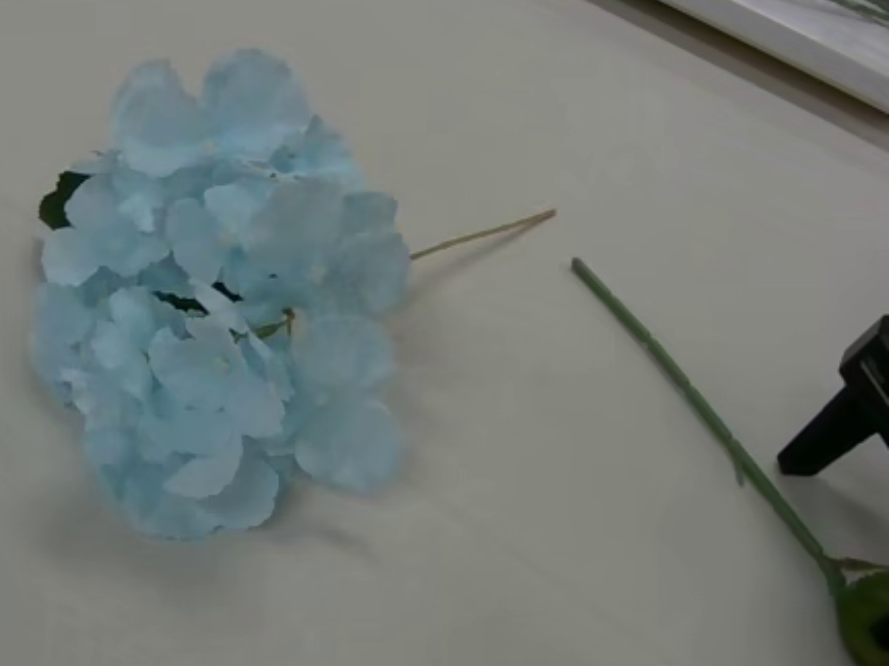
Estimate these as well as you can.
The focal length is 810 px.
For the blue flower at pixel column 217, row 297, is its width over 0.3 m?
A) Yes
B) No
B)
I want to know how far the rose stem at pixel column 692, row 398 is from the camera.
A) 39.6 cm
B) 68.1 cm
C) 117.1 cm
A)
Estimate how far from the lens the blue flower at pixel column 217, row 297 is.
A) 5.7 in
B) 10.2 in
B)
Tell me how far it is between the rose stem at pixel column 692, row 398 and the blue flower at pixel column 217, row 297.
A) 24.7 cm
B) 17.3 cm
A)
